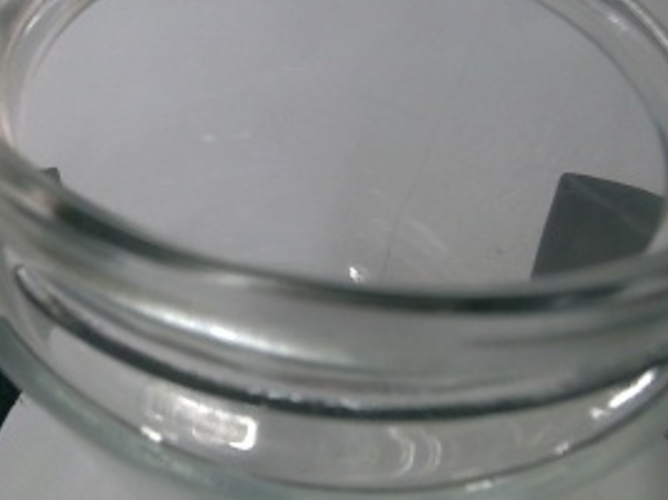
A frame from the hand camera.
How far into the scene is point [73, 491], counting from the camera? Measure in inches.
6.7

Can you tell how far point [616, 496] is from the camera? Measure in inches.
7.7

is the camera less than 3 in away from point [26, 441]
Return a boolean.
False

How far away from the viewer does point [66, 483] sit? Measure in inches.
6.7

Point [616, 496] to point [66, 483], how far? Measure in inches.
7.3

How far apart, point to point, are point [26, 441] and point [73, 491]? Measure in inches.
1.0

